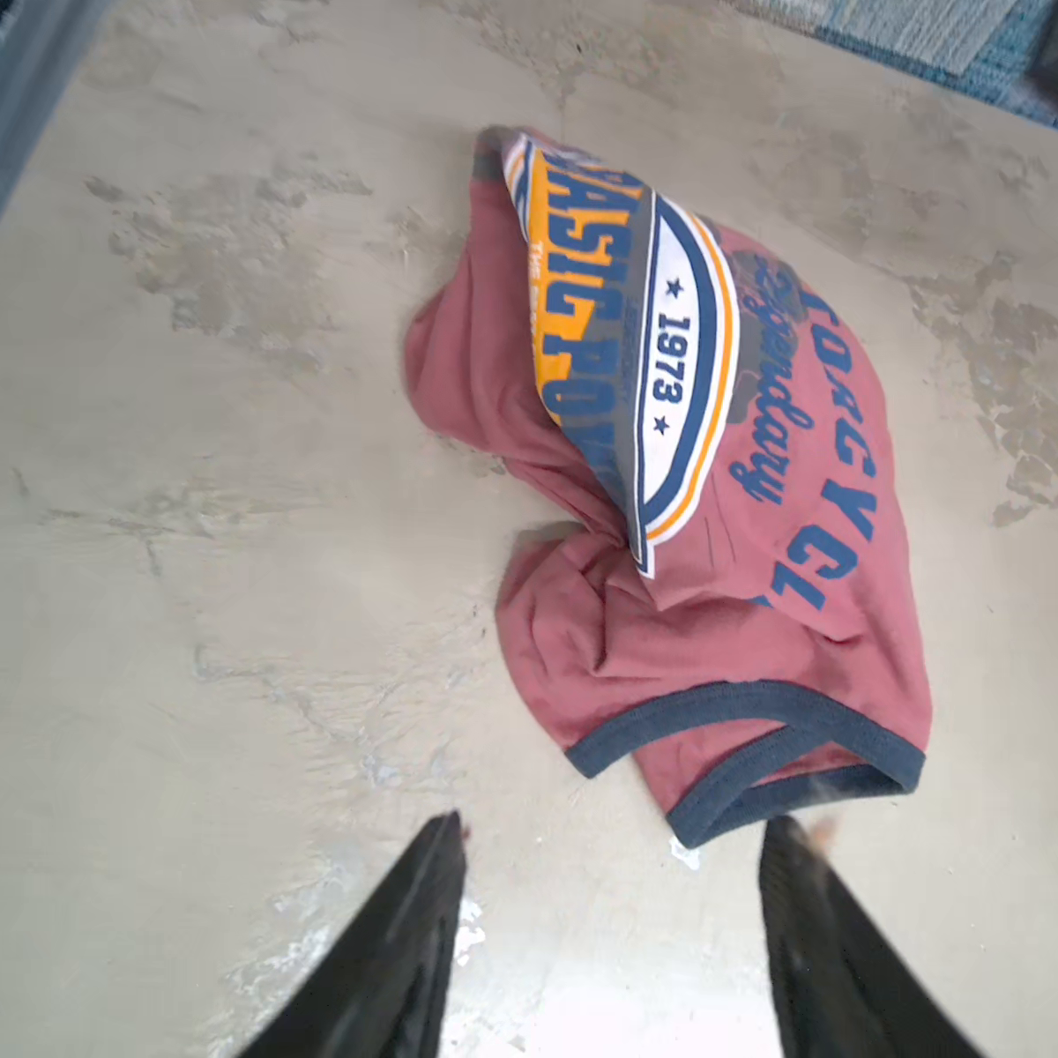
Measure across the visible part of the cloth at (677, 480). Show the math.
True span ≈ 30.6 cm
Edge pixels: (554, 143), (796, 806)
Span in the image = √((796 - 554)² + (806 - 143)²) = 706 px
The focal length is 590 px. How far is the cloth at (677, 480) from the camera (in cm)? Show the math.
Distance from the camera = focal length · true span / span in the image = 590 · 30.6 / 706 = 25.6 cm
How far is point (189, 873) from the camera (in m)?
0.24
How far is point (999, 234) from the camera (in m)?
0.45
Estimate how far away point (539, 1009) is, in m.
0.26
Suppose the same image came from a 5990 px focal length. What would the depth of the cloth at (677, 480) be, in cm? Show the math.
Distance from the camera = focal length · true span / span in the image = 5990 · 30.6 / 706 = 259.6 cm
